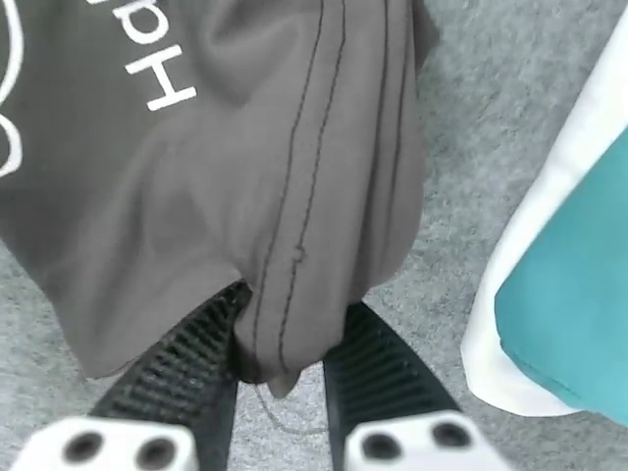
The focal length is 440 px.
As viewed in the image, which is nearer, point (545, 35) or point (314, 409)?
point (545, 35)

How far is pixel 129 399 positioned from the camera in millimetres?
84

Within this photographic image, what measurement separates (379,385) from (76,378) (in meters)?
0.181

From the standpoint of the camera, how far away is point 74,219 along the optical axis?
162 mm

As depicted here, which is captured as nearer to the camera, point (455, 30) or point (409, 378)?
point (409, 378)

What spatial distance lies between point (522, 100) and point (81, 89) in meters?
0.152

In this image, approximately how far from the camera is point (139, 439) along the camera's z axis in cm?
7.3

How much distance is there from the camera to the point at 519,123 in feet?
0.522

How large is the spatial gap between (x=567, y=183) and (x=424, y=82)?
0.197 feet

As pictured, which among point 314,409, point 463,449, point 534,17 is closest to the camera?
point 463,449

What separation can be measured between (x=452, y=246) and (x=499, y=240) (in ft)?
0.057

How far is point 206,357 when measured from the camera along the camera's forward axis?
0.098 meters

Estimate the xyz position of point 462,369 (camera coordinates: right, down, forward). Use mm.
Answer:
(64, 61, 202)

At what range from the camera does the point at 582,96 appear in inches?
5.91

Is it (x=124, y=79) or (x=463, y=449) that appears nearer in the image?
(x=463, y=449)

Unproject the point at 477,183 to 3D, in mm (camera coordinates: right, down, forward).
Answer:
(58, -20, 167)

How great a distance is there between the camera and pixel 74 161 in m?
0.157

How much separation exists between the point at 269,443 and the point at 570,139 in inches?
7.57

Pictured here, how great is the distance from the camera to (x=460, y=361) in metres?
0.199

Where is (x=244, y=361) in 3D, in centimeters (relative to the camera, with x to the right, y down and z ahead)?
(-2.0, 3.2, 11.2)

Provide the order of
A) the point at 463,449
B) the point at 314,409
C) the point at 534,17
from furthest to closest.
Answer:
the point at 314,409
the point at 534,17
the point at 463,449

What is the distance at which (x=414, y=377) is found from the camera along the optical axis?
0.306 ft
